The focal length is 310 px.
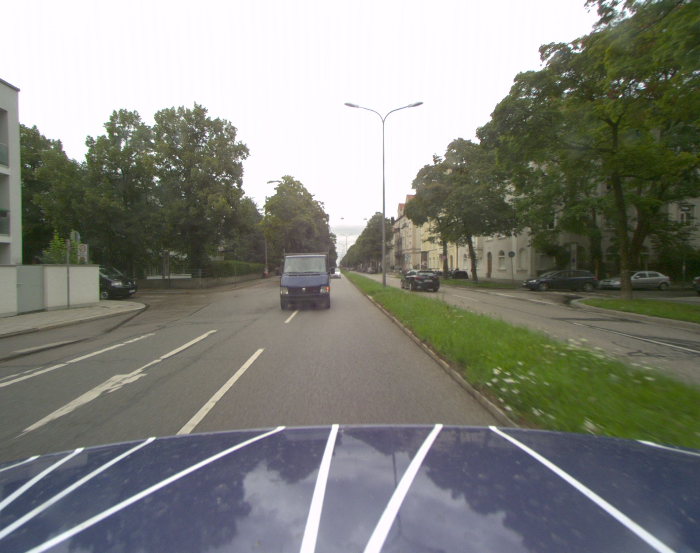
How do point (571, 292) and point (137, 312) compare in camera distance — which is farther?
point (571, 292)

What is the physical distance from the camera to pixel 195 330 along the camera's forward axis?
848 centimetres

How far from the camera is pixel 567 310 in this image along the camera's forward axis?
1330 centimetres

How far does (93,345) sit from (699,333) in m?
15.7

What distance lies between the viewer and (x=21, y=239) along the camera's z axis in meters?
12.7

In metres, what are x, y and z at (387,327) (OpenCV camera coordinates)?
(1.01, 1.42, 8.65)

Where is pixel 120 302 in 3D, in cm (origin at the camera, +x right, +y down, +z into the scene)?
(-1260, 139, 1618)

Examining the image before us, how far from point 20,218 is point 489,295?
79.0ft

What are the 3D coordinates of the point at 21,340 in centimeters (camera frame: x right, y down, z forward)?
(-847, 165, 750)

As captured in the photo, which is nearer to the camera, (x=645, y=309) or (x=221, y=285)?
(x=645, y=309)

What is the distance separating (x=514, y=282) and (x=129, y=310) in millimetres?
29865

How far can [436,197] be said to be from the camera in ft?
84.7

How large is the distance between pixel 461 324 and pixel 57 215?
2554cm

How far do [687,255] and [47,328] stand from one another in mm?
39515

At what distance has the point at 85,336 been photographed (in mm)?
8436

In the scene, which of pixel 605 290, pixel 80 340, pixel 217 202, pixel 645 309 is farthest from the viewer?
pixel 605 290

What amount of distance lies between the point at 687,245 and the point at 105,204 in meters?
47.7

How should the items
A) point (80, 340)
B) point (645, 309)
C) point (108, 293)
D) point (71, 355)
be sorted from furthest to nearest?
point (108, 293) > point (645, 309) > point (80, 340) > point (71, 355)

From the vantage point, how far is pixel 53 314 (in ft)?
35.4

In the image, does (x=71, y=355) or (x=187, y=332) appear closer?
(x=71, y=355)

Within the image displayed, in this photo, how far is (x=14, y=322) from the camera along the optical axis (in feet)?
30.3

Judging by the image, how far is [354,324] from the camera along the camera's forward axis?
917cm

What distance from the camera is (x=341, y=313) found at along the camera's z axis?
36.5 ft
